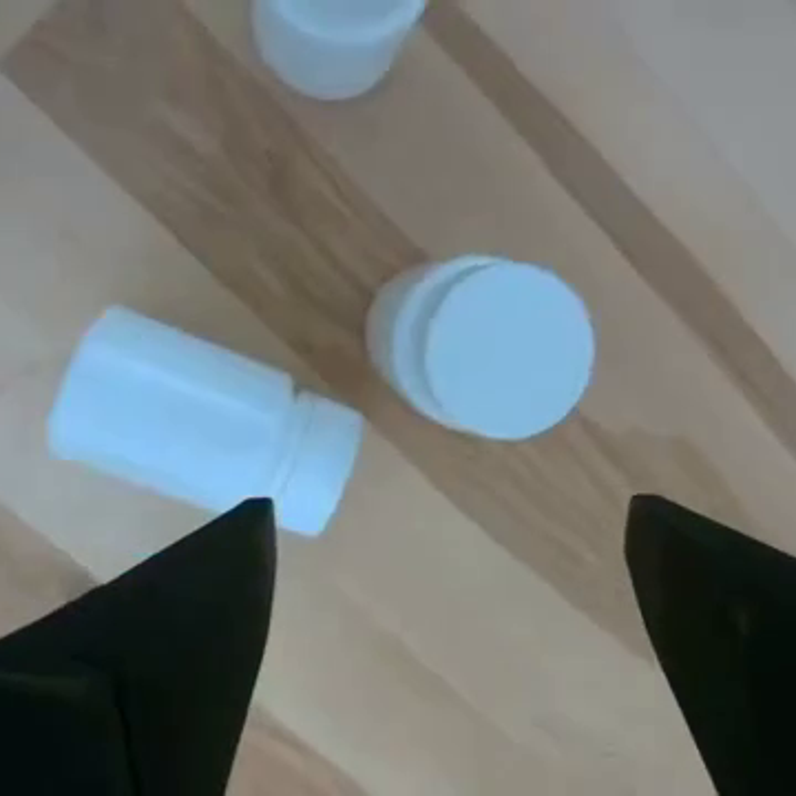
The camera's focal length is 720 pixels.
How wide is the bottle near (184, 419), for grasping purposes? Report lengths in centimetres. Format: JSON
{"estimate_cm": 3.8}

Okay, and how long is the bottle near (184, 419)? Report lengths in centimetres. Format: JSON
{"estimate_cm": 7.0}

